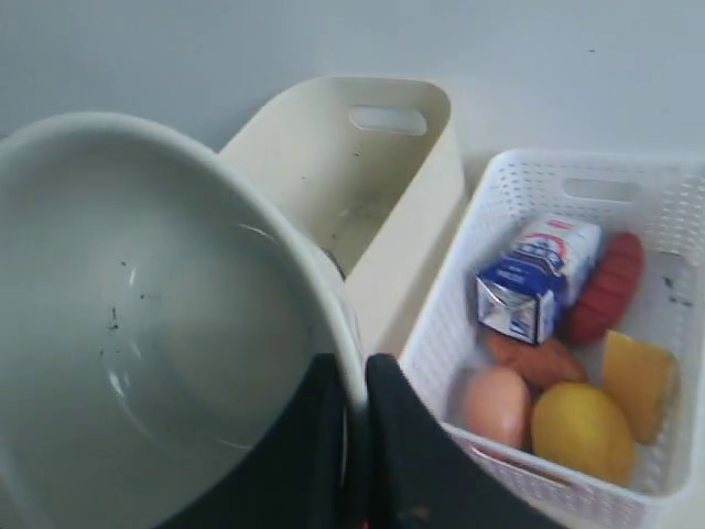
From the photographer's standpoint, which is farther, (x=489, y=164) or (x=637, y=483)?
(x=489, y=164)

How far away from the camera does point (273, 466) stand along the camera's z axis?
7.5 centimetres

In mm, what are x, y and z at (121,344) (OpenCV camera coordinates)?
(-69, 31, 167)

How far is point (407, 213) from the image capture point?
0.335m

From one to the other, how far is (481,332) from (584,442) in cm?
12.1

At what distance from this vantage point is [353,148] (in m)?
0.502

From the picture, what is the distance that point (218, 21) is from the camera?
0.476 metres

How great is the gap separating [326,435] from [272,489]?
1.6cm

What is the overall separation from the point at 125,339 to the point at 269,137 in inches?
12.58

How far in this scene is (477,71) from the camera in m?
0.381

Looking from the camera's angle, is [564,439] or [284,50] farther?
[284,50]

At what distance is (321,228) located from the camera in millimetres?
528

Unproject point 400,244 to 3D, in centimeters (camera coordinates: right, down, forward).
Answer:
(3.2, 0.0, 34.0)

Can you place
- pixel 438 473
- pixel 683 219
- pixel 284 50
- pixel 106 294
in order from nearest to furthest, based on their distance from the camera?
pixel 438 473, pixel 106 294, pixel 683 219, pixel 284 50

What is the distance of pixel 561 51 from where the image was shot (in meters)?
0.339

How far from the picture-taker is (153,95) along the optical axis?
62.7cm

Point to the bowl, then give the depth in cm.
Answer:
[144,321], 16.6 cm

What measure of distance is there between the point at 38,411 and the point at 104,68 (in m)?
0.579
